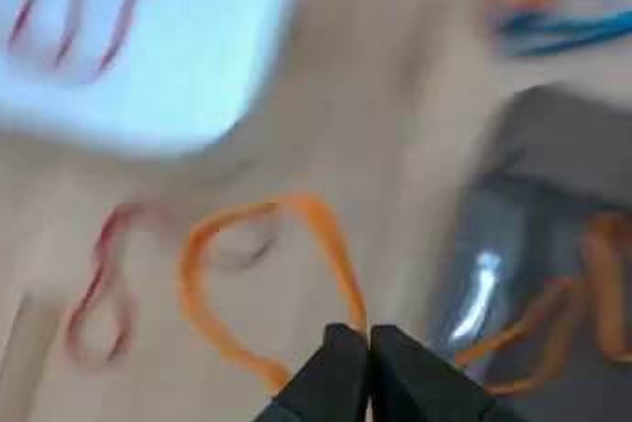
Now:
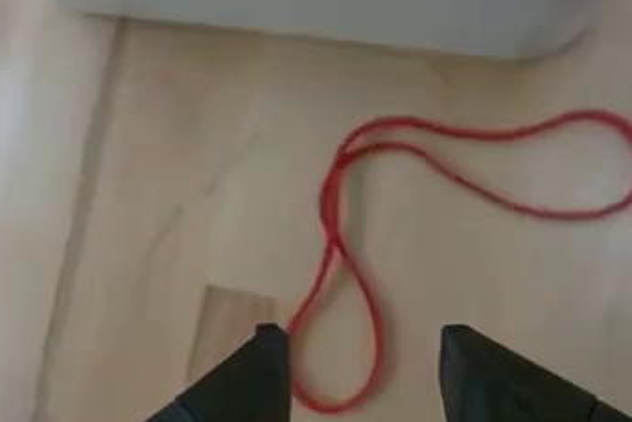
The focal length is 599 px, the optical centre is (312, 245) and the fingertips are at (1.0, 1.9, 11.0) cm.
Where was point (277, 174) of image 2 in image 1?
[72, 231]
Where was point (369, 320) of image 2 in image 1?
[118, 314]
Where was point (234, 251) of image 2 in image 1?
[43, 274]
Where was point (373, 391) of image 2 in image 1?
[118, 353]
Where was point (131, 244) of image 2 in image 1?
out of view
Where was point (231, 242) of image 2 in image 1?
[42, 268]
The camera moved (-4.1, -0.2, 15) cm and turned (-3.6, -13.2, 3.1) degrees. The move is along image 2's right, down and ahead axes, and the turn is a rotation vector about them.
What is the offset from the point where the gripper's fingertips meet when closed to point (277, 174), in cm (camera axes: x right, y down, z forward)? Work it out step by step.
Same point in image 1: (72, 231)
Lens distortion: small
Without the rotation = (72, 231) rotated by (3.6, 13.2, -3.1) degrees = (219, 204)
Parallax in x = 219 - 277 = -58 px
Pixels from centre = 219 - 312 = -93 px
Depth = (focal length · move right - pixels from centre · move ahead) / parallax = (599 · (-4.1) - (-93) · 15) / (-58) = (-2455.9 - (-1395)) / (-58) = -1060.9 / (-58) = 18.3 cm
Right of the camera = (x - centre x) · depth / focal length = (277 - 312) · 18.3 / 599 = -1.1 cm
Down from the camera = (y - centre y) · depth / focal length = (174 - 245) · 18.3 / 599 = -2.2 cm
From the fingertips = (right, down, depth) - fingertips = (-1.1, -2.2, 18.3) - (1.0, 1.9, 11.0) = (-2.1, -4.1, 7.3) cm
Between the fingers? no
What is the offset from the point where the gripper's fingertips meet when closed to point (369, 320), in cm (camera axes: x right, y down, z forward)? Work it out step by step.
Same point in image 1: (118, 314)
Lens distortion: small
Without the rotation = (118, 314) rotated by (3.6, 13.2, -3.1) degrees = (266, 280)
Parallax in x = 266 - 369 = -103 px
Pixels from centre = 266 - 312 = -46 px
Depth = (focal length · move right - pixels from centre · move ahead) / parallax = (599 · (-4.1) - (-46) · 15) / (-103) = (-2455.9 - (-690)) / (-103) = -1765.9 / (-103) = 17.1 cm
Right of the camera = (x - centre x) · depth / focal length = (369 - 312) · 17.1 / 599 = 1.6 cm
Down from the camera = (y - centre y) · depth / focal length = (320 - 245) · 17.1 / 599 = 2.1 cm
From the fingertips = (right, down, depth) - fingertips = (1.6, 2.1, 17.1) - (1.0, 1.9, 11.0) = (0.6, 0.2, 6.1) cm
Between the fingers? no
